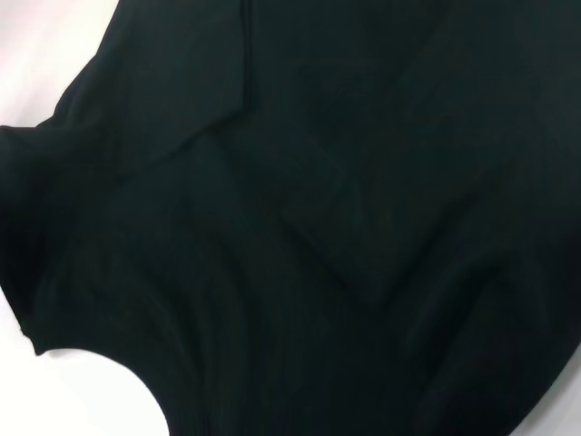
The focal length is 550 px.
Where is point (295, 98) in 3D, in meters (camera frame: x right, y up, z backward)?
(0.000, 0.073, -0.330)

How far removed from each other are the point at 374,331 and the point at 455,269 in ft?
0.16

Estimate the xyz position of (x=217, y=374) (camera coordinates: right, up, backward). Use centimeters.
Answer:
(-4.4, -8.7, -30.8)

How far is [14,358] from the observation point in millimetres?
407

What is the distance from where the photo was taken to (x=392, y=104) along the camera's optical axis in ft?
0.95

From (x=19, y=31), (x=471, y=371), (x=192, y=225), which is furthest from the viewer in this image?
(x=19, y=31)

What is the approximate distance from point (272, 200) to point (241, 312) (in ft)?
0.22

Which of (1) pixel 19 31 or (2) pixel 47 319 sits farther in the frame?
(1) pixel 19 31

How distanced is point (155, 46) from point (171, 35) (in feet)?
0.06

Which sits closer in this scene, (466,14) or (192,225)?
(466,14)

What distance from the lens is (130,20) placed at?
1.520 ft

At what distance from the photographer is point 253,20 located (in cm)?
36.7

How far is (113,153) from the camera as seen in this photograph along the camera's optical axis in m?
0.43

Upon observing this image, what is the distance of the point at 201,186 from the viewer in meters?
0.35

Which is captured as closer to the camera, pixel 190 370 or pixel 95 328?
pixel 190 370

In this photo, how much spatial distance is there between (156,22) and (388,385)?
1.092ft

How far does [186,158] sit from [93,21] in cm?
21.6

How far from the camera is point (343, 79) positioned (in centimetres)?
31.1

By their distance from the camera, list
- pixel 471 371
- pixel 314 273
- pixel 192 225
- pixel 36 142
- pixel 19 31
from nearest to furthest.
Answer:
pixel 471 371, pixel 314 273, pixel 192 225, pixel 36 142, pixel 19 31

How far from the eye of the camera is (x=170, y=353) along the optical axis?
12.97 inches

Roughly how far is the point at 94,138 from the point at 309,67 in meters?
0.20

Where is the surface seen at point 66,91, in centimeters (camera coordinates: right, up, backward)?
(-20.0, 11.2, -48.3)

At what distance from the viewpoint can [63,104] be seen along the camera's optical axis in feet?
1.58
